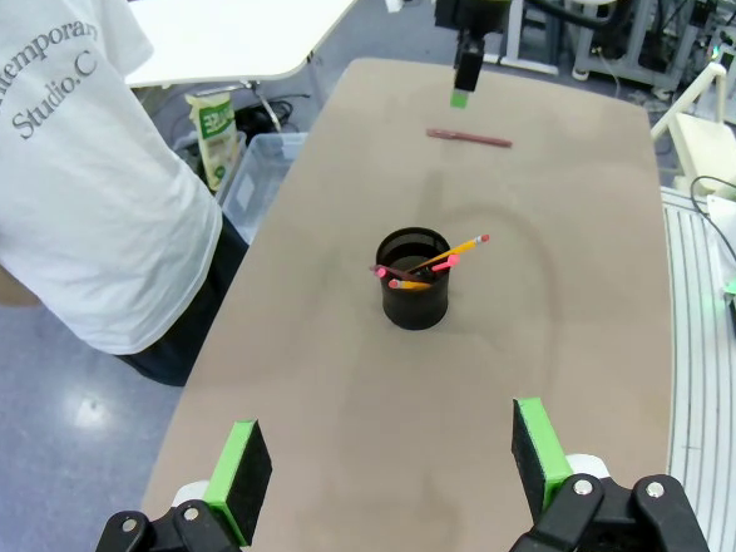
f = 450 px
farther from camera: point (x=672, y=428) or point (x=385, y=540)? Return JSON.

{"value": "point (x=672, y=428)"}

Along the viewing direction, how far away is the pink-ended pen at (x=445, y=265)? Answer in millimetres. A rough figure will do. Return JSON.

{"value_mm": 471}

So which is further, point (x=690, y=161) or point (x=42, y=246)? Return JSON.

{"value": "point (x=690, y=161)"}

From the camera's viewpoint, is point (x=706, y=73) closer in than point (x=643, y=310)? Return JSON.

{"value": false}

